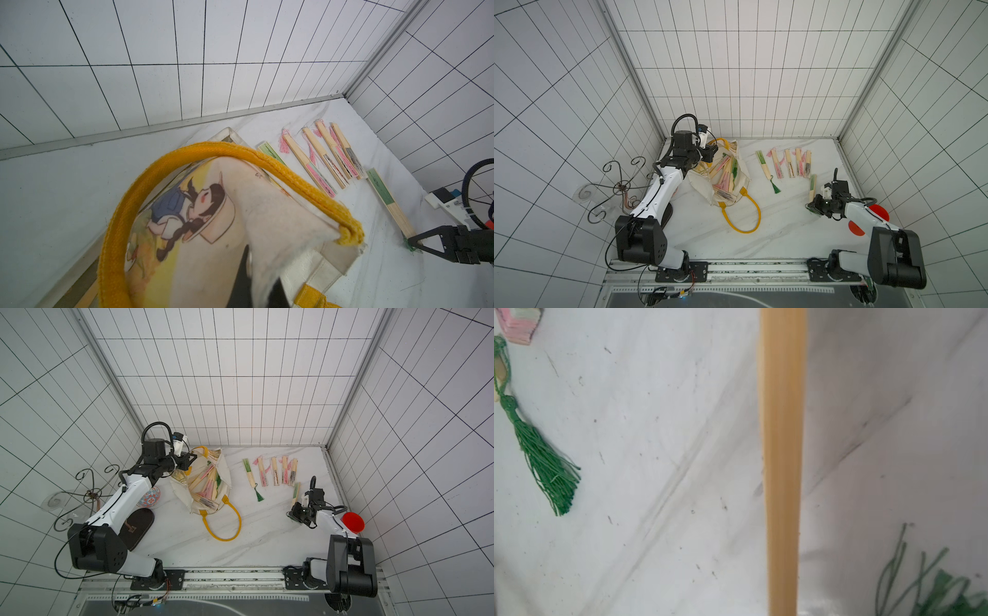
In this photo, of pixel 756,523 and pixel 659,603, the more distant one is pixel 659,603.
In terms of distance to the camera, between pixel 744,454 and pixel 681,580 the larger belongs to pixel 681,580.
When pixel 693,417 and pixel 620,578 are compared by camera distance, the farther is pixel 620,578.
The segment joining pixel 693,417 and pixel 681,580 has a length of 0.070 metres.
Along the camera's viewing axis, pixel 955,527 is 0.074 metres out.
